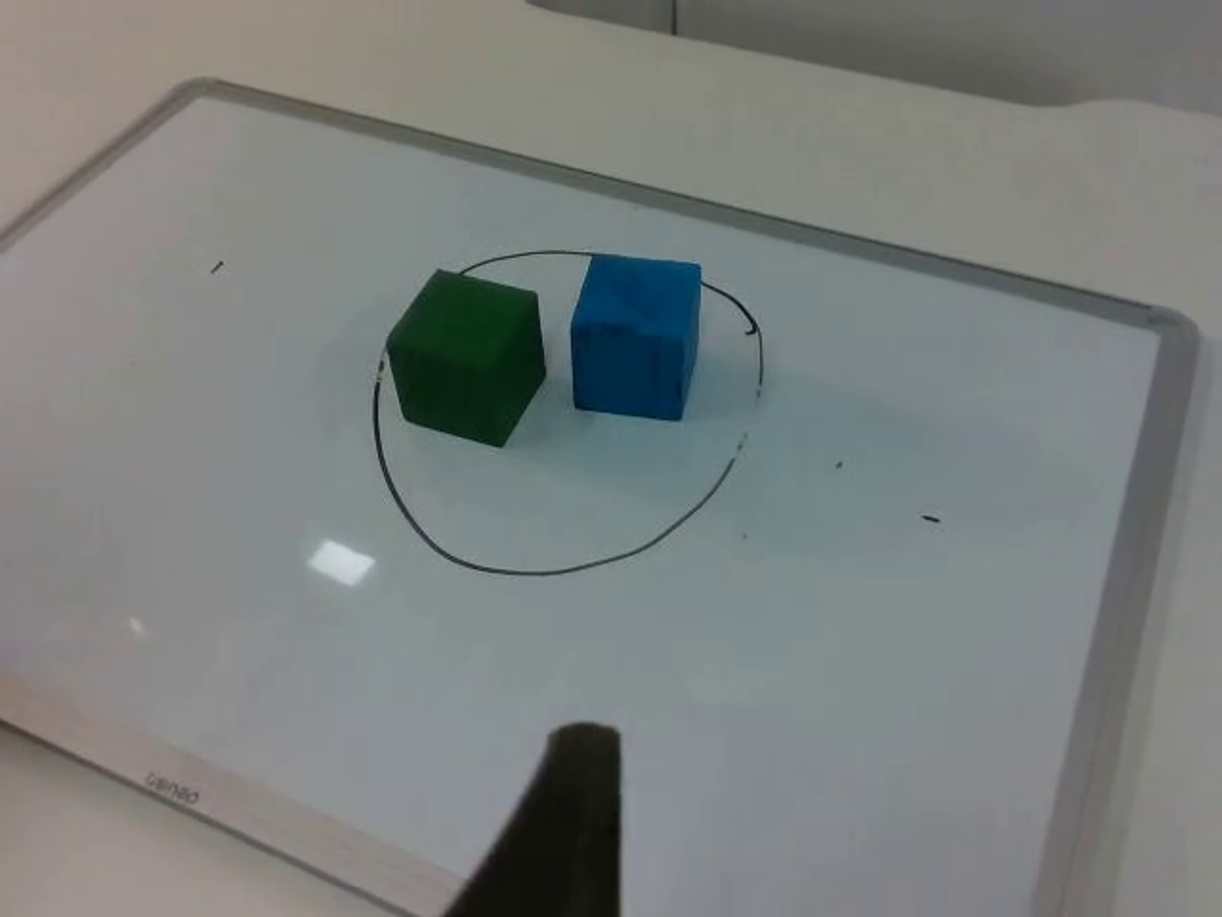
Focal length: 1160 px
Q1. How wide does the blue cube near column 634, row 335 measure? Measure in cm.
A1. Just about 5.2 centimetres.

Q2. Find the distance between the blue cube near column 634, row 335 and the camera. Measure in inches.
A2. 18.6 inches from the camera.

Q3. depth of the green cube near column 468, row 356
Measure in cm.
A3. That's 47.3 centimetres.

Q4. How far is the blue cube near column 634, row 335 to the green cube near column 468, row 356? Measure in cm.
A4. Straight line: 6.8 centimetres.

